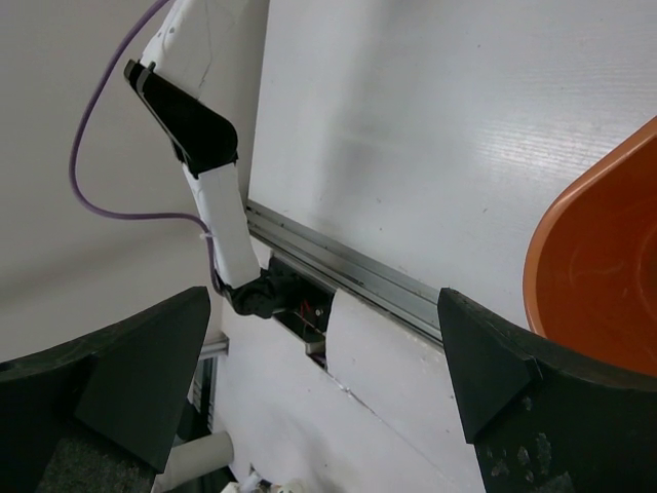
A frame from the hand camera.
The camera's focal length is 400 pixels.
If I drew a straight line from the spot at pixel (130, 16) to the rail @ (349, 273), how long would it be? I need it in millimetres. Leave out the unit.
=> 586
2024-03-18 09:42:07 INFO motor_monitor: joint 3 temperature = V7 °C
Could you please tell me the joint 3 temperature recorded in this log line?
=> The recorded joint 3 temperature is V7 °C.
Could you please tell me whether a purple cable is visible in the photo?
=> Yes, a purple cable is visible at the upper left.
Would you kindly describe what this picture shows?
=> Two dark gripper fingers frame a white surface with a metal rail along its edge, an orange container on the right, and a white and black jointed arm with a purple cable on the left.
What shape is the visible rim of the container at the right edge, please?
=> Curved, with a rounded corner
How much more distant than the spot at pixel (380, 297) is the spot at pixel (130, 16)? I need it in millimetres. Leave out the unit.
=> 116
